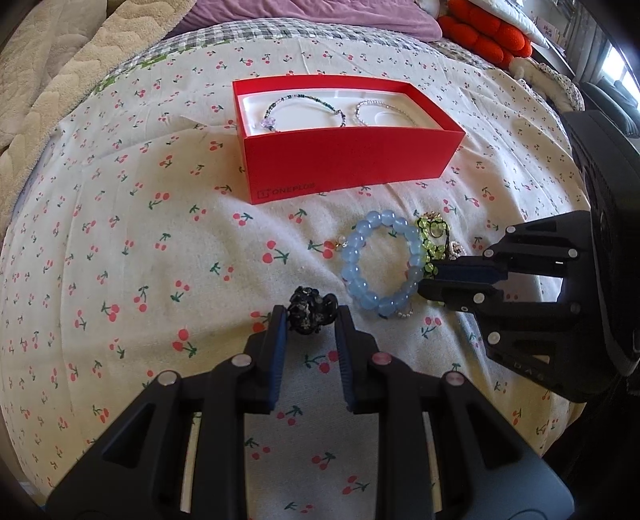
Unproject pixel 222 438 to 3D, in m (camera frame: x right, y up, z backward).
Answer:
(-0.022, -0.047, -0.045)

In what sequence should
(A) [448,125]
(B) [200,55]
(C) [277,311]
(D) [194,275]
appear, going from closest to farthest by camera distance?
(C) [277,311]
(D) [194,275]
(A) [448,125]
(B) [200,55]

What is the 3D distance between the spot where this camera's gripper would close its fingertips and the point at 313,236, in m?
0.054

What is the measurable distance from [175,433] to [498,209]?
276 mm

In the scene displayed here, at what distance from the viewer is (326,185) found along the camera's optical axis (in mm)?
173

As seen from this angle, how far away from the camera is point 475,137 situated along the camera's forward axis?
9.43 inches

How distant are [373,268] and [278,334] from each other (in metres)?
0.083

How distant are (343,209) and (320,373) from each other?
0.359ft

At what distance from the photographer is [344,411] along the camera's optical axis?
11.0cm

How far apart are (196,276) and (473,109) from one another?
457 mm

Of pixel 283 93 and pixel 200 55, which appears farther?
pixel 200 55

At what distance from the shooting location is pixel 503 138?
0.905 ft

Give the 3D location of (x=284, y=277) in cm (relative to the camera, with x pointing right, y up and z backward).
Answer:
(-1.4, -1.5, -14.3)

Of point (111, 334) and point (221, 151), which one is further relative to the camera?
point (221, 151)

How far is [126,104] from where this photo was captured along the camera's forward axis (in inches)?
8.73

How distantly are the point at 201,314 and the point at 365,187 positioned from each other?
148 millimetres

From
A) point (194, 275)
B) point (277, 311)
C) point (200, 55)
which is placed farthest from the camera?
point (200, 55)

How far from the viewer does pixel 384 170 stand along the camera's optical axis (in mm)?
176

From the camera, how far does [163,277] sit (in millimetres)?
135

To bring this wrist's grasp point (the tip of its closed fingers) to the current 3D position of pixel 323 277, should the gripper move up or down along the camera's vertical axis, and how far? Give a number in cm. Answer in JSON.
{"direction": "up", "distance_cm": 2.0}

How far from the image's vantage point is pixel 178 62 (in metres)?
0.231

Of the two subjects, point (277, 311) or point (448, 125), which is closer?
point (277, 311)

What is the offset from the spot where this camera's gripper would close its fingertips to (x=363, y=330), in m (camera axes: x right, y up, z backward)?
(0.032, -0.011, -0.007)

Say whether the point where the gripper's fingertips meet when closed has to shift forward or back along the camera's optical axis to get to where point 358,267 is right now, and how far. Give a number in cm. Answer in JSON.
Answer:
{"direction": "forward", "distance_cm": 2.4}

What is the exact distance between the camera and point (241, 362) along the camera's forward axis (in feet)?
0.248

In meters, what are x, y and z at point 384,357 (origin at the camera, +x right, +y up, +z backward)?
(0.026, -0.036, -0.077)

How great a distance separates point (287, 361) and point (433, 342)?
91mm
